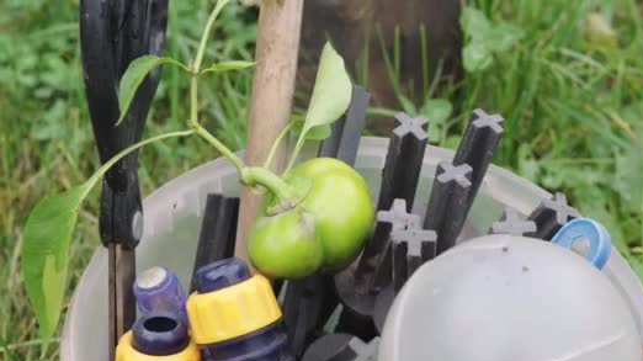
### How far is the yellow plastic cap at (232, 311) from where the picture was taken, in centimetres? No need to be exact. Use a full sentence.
From where the picture was taken, the yellow plastic cap at (232, 311) is about 70 centimetres away.

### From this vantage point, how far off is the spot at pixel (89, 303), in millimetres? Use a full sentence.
Relative to the camera, the spot at pixel (89, 303) sits at a depth of 792 millimetres.

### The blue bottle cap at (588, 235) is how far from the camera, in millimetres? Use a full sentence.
The blue bottle cap at (588, 235) sits 740 millimetres from the camera.

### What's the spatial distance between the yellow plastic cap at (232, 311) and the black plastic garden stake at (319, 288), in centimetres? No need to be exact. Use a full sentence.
In the real scene, the yellow plastic cap at (232, 311) and the black plastic garden stake at (319, 288) are separated by 11 centimetres, point to point.

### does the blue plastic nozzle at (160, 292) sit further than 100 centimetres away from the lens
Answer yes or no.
no

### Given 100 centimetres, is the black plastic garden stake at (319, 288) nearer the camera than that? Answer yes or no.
yes

